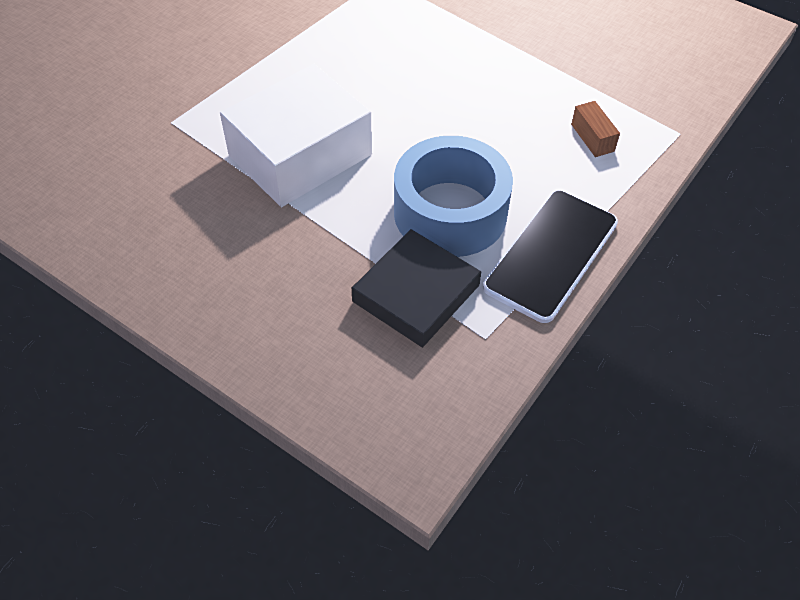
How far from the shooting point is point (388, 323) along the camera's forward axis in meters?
0.75

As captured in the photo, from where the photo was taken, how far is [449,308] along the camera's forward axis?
741mm

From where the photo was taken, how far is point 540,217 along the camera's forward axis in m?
0.81

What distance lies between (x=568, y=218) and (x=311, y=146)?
0.25 metres

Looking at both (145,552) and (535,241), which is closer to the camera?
(535,241)

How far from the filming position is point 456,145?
0.81 metres

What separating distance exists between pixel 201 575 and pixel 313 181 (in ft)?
3.12

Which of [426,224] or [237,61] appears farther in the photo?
[237,61]

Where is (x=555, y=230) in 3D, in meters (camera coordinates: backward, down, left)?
(-0.805, -0.064, -0.143)

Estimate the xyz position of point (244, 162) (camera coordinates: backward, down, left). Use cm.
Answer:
(-84.1, -13.2, 14.9)

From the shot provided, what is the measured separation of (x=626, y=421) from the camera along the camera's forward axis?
1711 millimetres

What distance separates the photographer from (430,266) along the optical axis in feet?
2.50

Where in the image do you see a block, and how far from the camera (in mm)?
[595,128], 859 mm

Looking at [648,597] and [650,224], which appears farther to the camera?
[648,597]

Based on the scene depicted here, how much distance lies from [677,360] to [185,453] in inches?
39.30

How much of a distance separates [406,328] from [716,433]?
116.4cm

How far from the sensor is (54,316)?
72.51 inches

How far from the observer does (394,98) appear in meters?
0.92
